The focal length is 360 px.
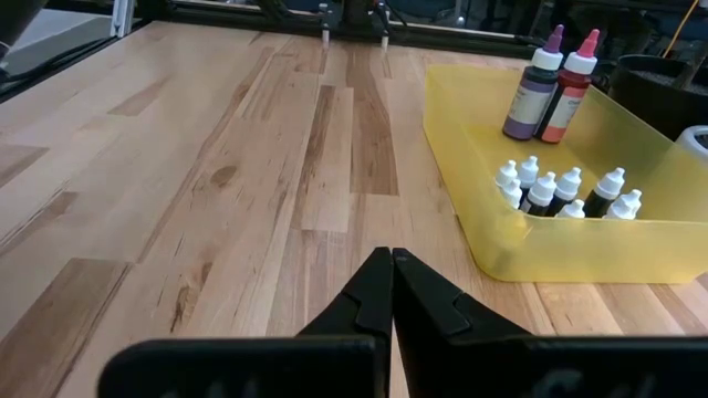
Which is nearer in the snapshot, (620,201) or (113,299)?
(113,299)

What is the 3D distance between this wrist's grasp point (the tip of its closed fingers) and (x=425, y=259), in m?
0.16

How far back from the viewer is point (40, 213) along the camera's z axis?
257mm

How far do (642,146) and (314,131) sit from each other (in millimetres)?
314

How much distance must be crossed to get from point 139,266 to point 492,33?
29.50 inches

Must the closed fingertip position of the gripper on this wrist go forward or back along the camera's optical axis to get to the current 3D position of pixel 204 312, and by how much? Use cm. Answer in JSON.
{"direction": "forward", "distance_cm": 10.0}

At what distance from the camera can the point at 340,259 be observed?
0.824ft

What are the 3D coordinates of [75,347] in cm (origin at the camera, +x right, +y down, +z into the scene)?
(-14.8, 7.8, 18.7)

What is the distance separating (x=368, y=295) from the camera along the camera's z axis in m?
0.07

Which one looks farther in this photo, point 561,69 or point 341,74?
point 341,74

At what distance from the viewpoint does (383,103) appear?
463 millimetres

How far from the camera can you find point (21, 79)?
1.360ft

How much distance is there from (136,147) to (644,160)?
0.47m

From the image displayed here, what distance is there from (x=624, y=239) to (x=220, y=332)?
0.828ft

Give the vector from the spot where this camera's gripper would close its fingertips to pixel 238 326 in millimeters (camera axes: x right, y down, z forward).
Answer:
(-79, 54, 96)

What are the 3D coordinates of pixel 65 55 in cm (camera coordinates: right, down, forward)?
(-40.0, -19.9, 48.7)

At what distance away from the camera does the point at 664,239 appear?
0.23m

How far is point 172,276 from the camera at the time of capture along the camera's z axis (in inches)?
8.91

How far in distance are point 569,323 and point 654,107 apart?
0.23 metres

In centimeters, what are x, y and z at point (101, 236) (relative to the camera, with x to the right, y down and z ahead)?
(-17.7, 2.5, 24.6)

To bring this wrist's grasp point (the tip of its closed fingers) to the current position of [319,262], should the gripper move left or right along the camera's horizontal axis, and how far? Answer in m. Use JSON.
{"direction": "left", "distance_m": 0.036}

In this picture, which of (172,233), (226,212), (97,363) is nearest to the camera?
(97,363)

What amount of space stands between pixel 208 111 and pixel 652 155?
1.447ft

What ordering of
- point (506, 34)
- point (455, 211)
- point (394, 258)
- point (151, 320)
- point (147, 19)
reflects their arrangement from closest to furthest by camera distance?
point (394, 258)
point (151, 320)
point (455, 211)
point (147, 19)
point (506, 34)

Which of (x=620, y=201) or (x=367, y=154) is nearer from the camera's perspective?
(x=620, y=201)

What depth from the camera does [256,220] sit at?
27.3 centimetres

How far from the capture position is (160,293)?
0.22 m
